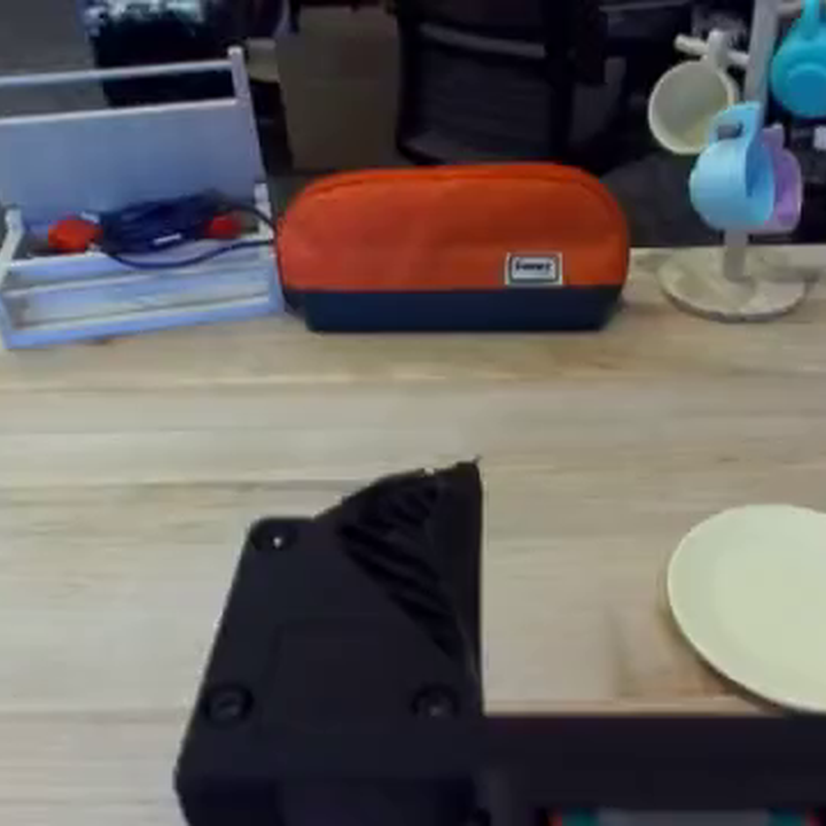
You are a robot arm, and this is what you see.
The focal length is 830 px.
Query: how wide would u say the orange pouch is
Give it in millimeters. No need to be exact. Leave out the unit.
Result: 104
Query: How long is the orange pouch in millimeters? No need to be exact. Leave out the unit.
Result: 231
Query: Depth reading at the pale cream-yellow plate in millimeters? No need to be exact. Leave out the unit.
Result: 361
